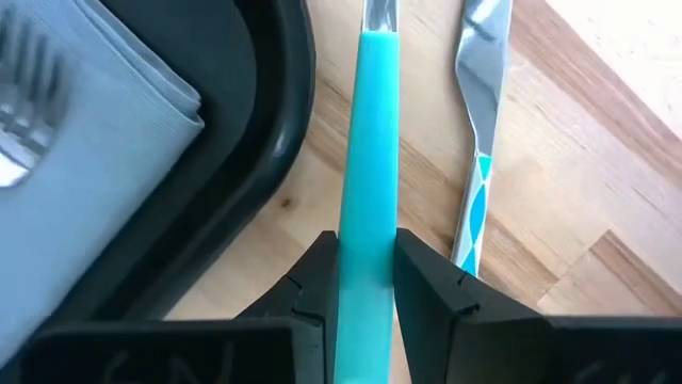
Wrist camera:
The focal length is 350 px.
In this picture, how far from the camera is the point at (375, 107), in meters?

0.103 m.

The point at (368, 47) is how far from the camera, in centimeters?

10.7 cm.

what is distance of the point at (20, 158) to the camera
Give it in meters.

0.125 m.

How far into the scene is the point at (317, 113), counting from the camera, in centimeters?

13.2 cm.

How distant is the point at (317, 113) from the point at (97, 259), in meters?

0.102 m.

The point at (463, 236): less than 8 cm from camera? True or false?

False.

